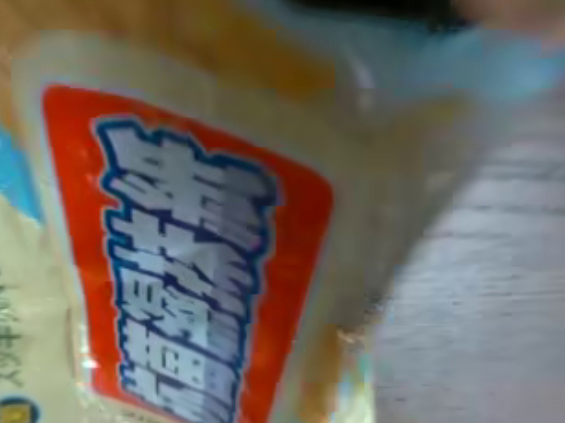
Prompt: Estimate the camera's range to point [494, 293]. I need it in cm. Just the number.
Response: 18.5

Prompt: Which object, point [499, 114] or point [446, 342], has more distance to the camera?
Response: point [446, 342]

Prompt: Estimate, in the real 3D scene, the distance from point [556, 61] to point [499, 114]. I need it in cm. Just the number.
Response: 1.6

